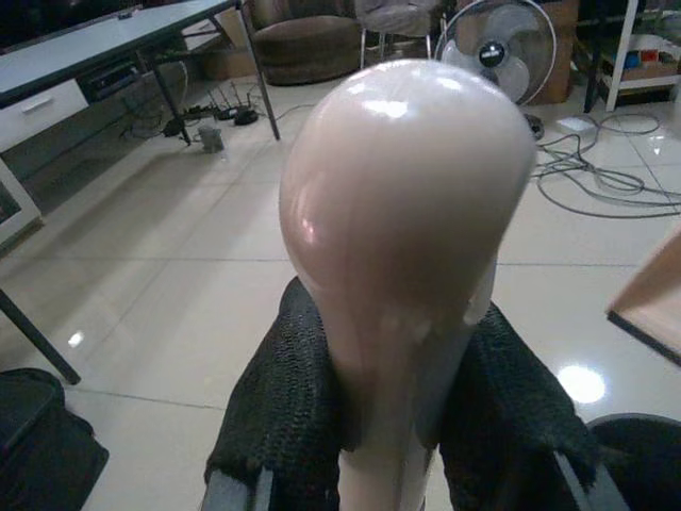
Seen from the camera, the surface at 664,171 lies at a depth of 1265 millimeters.
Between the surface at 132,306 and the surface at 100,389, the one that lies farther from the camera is the surface at 132,306.
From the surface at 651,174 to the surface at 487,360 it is 1518 millimeters.
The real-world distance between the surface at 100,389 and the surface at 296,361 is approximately 1153 millimeters.
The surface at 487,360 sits 62 millimeters from the camera.
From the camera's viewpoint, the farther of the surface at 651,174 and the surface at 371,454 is the surface at 651,174.
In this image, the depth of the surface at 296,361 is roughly 60 millimeters.
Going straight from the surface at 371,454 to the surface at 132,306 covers 1326 millimeters.
